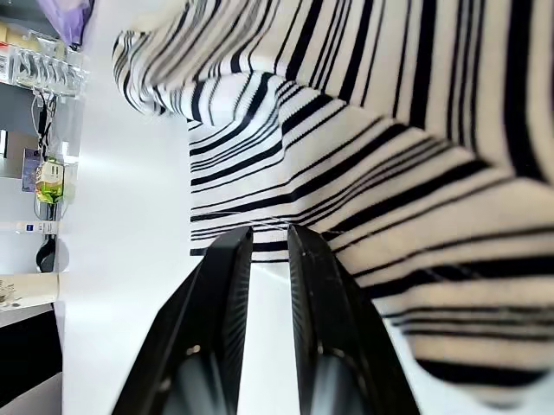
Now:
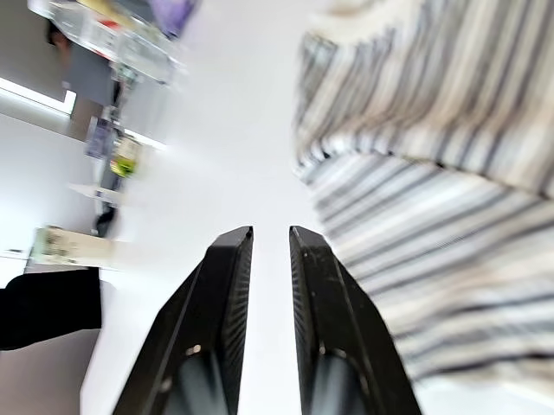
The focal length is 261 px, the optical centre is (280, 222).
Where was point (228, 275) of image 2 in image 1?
on the gripper
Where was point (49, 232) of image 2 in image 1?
out of view
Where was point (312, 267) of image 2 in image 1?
on the gripper
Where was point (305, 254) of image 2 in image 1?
on the gripper
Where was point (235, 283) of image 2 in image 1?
on the gripper
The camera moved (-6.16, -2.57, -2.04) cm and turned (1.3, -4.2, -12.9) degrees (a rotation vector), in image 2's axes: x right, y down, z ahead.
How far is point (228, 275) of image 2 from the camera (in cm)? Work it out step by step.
In image 1: it moves with the camera, so can't triangulate
Depth by eye: about 6.7 cm
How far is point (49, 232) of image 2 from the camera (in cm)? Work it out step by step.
In image 1: out of view, so can't triangulate
Depth by eye: about 59.2 cm
